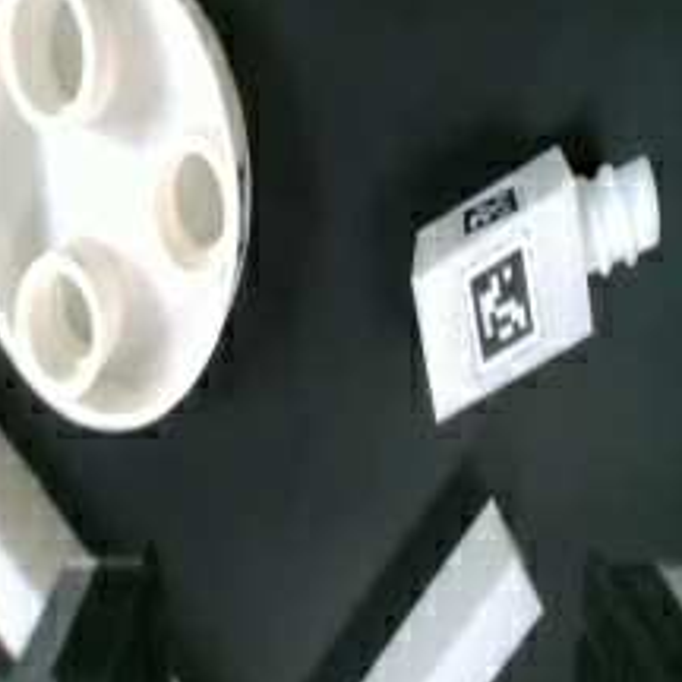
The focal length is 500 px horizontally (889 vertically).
**Question:** Depth ordering question: the spot at x=14, y=393 in front of the leg at pixel x=513, y=292 relative to the camera?
**Answer:** Nope

**Question:** Tell me how far into the scene the spot at x=456, y=633 sits, measured from the camera. Measure in mm.
**Answer:** 223

**Question:** How much distance separates the camera from the spot at x=52, y=579 in mm?
**Answer:** 219

**Question:** Let me know the depth of the seat at pixel x=93, y=191. Measure in mm.
**Answer:** 201

